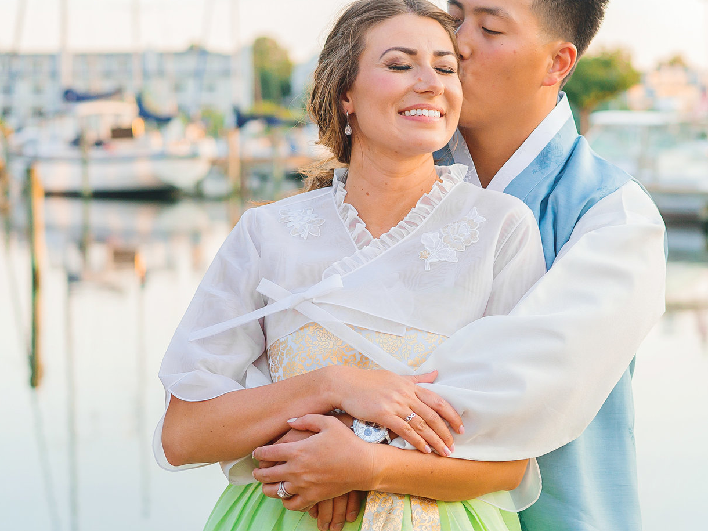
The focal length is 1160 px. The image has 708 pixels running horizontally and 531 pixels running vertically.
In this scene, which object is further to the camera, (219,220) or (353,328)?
(219,220)

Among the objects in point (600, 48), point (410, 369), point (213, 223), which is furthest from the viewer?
point (600, 48)

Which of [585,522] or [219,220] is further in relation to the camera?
[219,220]

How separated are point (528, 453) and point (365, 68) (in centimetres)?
73

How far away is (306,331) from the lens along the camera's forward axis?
6.69 ft

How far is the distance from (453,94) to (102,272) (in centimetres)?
1429

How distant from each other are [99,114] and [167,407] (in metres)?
34.5

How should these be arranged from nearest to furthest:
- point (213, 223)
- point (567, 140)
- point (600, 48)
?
point (567, 140) < point (213, 223) < point (600, 48)

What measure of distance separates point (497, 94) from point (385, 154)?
37cm

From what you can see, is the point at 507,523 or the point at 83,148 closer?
the point at 507,523

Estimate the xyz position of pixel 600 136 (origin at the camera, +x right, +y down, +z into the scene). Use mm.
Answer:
(6439, -3386, 29817)

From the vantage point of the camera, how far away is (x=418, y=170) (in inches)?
84.0

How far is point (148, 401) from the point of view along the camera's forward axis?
27.3 ft

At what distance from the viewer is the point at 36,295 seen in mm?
13361

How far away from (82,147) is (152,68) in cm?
5007

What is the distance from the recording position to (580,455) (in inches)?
84.0

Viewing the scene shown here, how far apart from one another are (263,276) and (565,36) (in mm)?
838

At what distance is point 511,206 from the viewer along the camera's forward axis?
6.83 ft

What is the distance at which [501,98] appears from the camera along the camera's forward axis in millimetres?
2349

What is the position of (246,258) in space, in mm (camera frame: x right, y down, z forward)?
(-193, -13, 2111)

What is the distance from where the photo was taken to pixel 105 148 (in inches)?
1325

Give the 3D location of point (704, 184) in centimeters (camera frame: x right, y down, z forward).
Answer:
(817, -188, 2643)

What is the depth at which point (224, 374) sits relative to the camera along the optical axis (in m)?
2.04
